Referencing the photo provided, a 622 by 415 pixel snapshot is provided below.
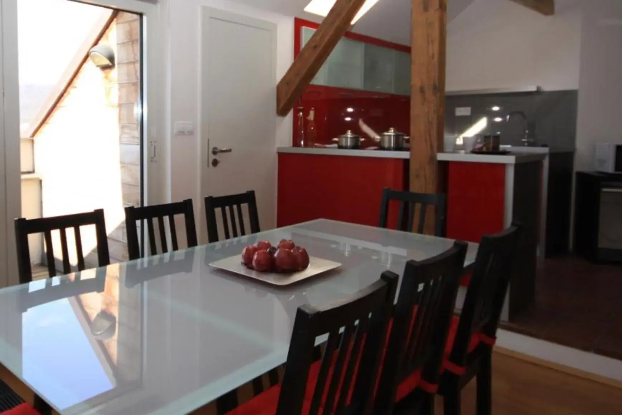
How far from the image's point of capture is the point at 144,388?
1.01m

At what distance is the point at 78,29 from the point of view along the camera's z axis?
3.11m

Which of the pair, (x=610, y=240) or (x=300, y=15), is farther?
(x=610, y=240)

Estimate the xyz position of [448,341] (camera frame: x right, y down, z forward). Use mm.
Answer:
(492, 488, 2022)

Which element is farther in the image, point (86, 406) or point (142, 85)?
point (142, 85)

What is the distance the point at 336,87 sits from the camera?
472 cm

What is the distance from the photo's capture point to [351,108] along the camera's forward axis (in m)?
5.05

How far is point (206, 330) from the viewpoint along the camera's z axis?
50.7 inches

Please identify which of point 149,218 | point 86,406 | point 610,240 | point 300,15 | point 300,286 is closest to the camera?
point 86,406

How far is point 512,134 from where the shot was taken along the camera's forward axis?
5.74 meters

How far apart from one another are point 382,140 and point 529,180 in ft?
3.51

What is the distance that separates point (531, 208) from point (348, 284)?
7.31 feet

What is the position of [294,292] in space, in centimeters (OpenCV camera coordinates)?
(-6, 26, 159)

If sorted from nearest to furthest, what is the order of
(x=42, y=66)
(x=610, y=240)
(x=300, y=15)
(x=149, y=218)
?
(x=149, y=218)
(x=42, y=66)
(x=300, y=15)
(x=610, y=240)

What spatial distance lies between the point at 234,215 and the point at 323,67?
247cm

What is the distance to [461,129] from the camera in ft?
20.0

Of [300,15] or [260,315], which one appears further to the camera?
[300,15]

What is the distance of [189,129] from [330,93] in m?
1.81

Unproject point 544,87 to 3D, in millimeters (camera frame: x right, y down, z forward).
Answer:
(2347, -1272, 5416)

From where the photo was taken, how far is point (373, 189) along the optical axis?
12.3 feet

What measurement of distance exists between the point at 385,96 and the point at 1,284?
14.2ft

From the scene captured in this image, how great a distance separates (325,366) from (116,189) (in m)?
2.69

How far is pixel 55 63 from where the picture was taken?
3.20 meters
